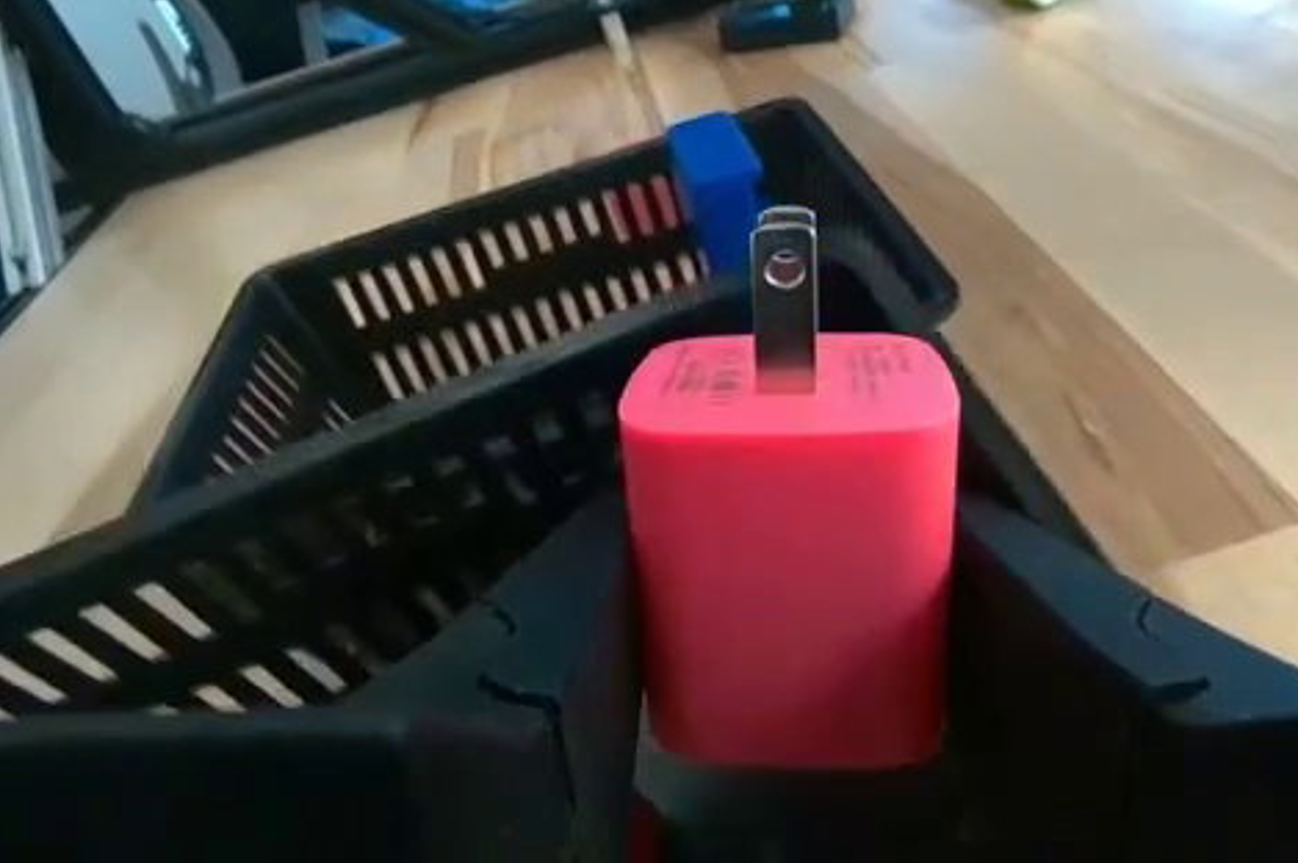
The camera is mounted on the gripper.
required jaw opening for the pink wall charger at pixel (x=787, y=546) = 30 mm
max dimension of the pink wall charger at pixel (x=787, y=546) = 54 mm
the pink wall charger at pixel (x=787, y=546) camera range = 80 mm
